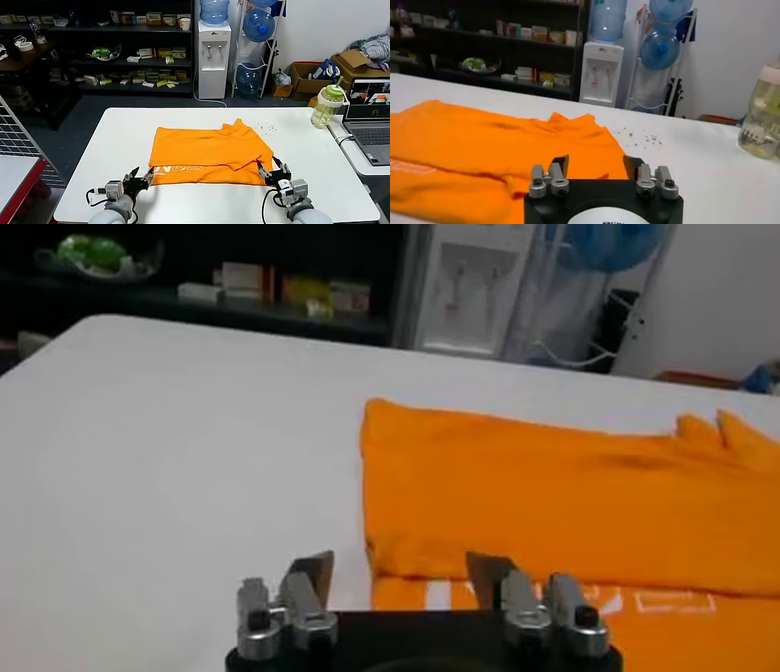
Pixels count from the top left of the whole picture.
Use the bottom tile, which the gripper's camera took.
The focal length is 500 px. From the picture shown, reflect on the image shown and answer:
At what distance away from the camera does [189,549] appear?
29.7 centimetres

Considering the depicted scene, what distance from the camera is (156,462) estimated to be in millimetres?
361

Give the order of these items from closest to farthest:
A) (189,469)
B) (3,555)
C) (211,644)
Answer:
(211,644)
(3,555)
(189,469)

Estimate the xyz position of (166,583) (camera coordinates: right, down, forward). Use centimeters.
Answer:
(-12.5, 7.6, 27.3)

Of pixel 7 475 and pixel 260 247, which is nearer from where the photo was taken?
pixel 7 475

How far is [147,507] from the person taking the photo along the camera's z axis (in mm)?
320

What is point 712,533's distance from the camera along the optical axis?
15.18 inches

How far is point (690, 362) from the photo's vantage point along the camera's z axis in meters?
2.09

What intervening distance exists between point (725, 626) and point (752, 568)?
77 millimetres

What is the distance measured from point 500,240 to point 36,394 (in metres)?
1.33

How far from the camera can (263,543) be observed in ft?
1.02

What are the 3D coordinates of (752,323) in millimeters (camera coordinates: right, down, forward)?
(1451, -495, 2013)

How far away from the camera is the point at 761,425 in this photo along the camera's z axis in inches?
23.29

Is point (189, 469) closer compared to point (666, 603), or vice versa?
point (666, 603)

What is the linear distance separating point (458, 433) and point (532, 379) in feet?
0.63

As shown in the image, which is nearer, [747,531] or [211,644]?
[211,644]

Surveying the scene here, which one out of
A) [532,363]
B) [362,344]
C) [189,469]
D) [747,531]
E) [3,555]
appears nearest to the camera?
[3,555]

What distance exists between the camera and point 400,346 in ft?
5.74

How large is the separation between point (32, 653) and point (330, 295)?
5.422 feet

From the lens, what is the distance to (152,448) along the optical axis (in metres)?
0.38

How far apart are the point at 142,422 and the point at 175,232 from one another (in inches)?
63.37

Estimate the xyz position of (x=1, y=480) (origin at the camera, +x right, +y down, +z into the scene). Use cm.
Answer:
(-25.7, 2.2, 32.1)

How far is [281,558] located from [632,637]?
0.21 metres
